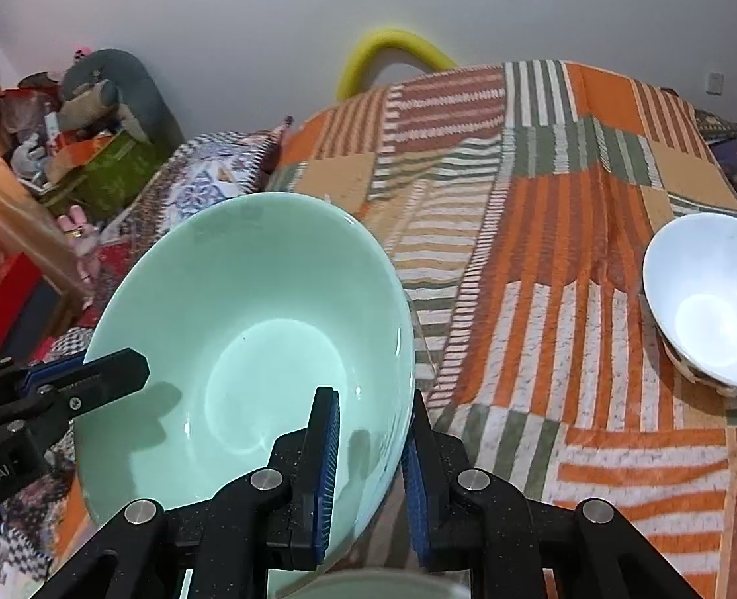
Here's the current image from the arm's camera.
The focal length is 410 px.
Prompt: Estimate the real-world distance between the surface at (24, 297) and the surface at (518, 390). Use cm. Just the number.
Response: 110.1

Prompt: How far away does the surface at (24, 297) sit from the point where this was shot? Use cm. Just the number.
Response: 76.8

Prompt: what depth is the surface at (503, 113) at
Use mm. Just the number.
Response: 528

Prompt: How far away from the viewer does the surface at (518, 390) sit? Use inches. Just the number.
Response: 9.6

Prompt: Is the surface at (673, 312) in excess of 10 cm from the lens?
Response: Yes

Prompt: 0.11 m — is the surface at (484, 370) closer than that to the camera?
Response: No

